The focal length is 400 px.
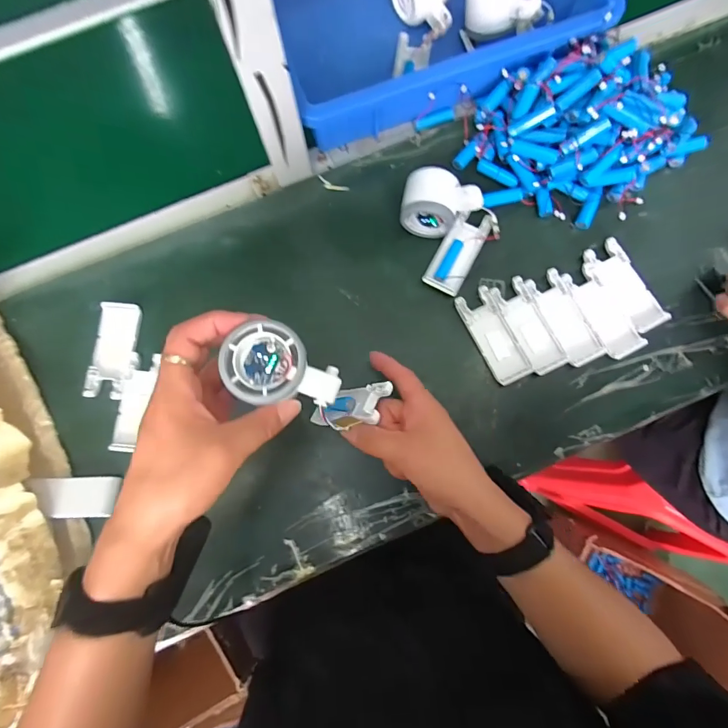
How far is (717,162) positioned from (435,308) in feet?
1.28

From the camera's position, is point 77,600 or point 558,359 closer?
point 77,600

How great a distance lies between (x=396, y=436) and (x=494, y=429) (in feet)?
0.44

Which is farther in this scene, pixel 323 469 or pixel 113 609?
pixel 323 469

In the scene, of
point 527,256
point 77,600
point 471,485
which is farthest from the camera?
point 527,256

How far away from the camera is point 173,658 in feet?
3.59

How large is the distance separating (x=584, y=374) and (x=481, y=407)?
0.12 meters

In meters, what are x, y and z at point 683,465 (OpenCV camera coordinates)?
(0.462, 0.146, 0.588)

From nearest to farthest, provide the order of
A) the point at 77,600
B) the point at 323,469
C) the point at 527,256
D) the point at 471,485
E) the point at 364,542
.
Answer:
1. the point at 77,600
2. the point at 471,485
3. the point at 364,542
4. the point at 527,256
5. the point at 323,469

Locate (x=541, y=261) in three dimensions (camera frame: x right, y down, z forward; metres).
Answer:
(0.201, -0.117, 0.454)

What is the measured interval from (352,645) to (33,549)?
31.5 centimetres

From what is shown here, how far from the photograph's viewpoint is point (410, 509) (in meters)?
0.41

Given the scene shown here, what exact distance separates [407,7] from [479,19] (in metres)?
0.09

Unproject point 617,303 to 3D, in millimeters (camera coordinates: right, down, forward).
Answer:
(281, -67, 445)

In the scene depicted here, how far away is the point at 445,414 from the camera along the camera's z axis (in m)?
0.35

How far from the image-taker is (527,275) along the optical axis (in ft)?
1.47

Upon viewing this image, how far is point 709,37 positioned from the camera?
0.52 metres

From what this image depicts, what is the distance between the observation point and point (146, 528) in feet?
0.80

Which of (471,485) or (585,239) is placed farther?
(585,239)

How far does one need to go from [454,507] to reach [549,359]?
7.86 inches

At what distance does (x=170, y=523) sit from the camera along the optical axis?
0.801 ft

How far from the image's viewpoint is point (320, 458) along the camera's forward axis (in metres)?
0.55

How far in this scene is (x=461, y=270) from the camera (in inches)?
17.83
